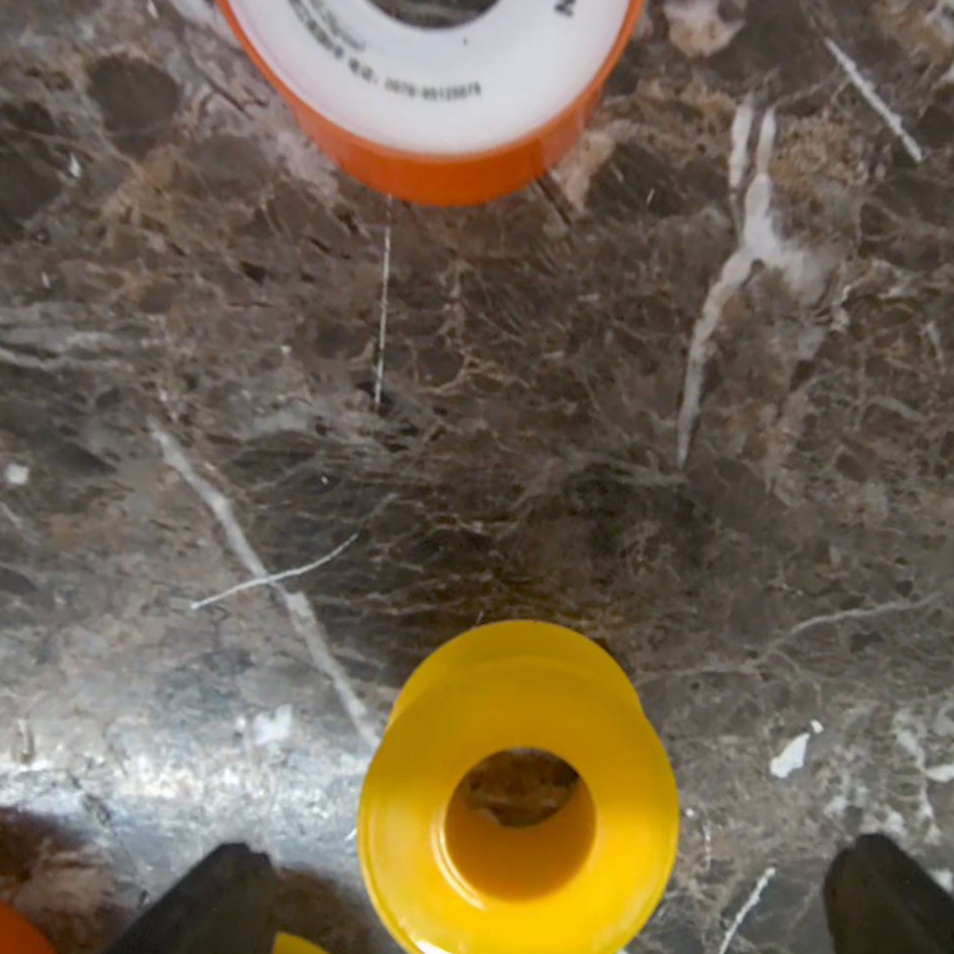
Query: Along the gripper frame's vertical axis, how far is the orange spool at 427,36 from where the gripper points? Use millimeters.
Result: up 101
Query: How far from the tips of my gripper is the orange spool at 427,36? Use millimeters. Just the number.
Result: 122
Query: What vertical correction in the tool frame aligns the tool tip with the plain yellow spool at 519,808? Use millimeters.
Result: down 36
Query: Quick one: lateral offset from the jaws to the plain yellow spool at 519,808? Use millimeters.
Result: left 8
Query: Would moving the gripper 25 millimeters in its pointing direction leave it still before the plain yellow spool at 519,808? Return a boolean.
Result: true
